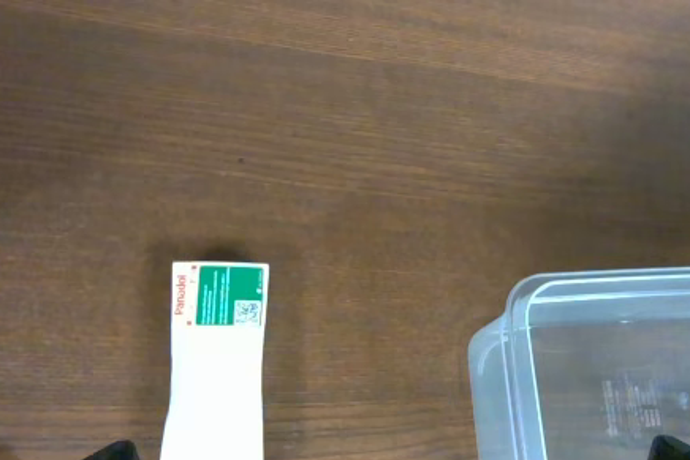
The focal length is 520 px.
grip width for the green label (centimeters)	3
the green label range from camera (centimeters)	28
